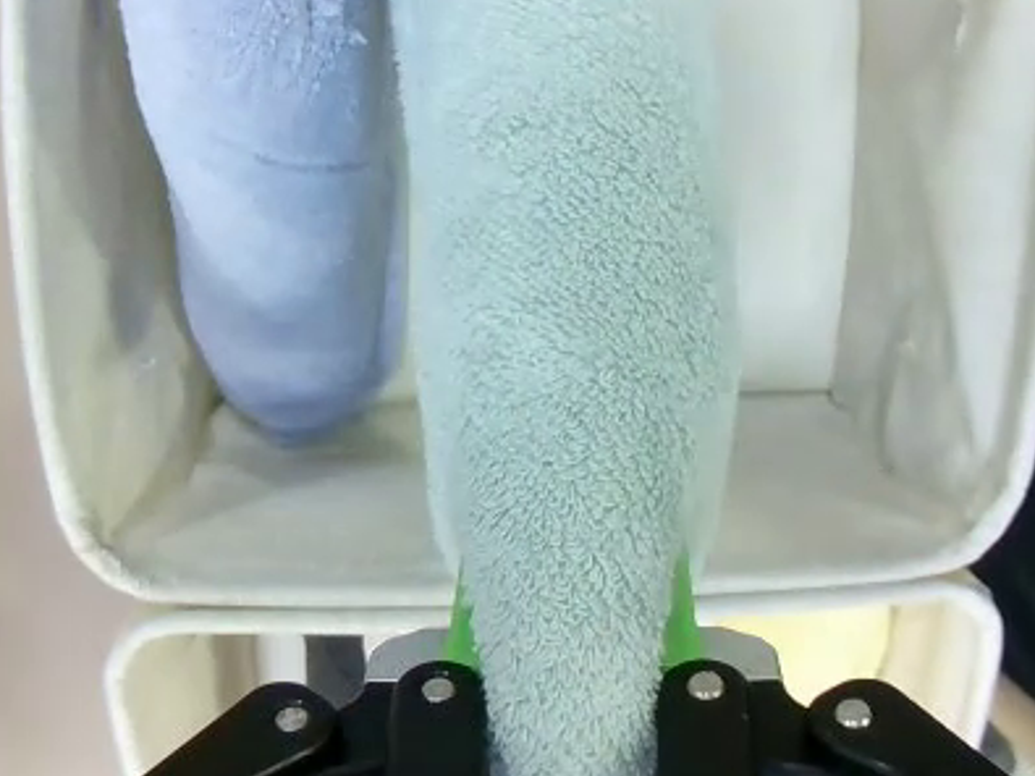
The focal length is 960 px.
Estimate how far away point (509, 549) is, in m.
0.113
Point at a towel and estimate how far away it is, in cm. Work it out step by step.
Location: (572, 255)
Endpoints: (419, 352), (735, 330)
Span in pixels = √((735 − 419)² + (352 − 330)²) = 317 px
Physical span ≈ 4.7 cm
Depth = focal length × physical span / span in pixels = 960 × 4.7 / 317 = 14.2 cm
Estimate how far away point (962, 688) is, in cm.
28.8
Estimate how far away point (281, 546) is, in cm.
26.9
